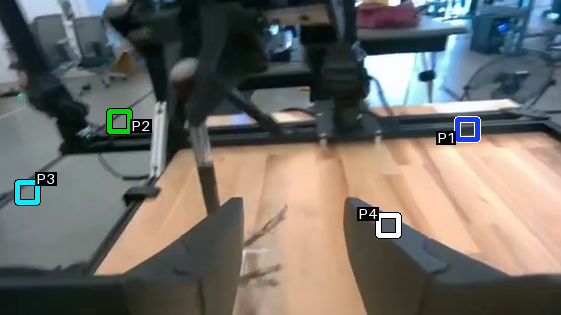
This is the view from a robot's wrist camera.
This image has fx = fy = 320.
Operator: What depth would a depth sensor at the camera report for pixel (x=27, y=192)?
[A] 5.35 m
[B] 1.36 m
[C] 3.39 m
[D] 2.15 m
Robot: D
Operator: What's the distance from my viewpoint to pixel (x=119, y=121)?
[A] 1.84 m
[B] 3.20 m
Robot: B
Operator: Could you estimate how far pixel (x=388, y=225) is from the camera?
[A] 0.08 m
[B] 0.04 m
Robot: A
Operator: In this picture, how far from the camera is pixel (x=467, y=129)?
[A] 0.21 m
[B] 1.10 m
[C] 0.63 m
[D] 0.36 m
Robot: C
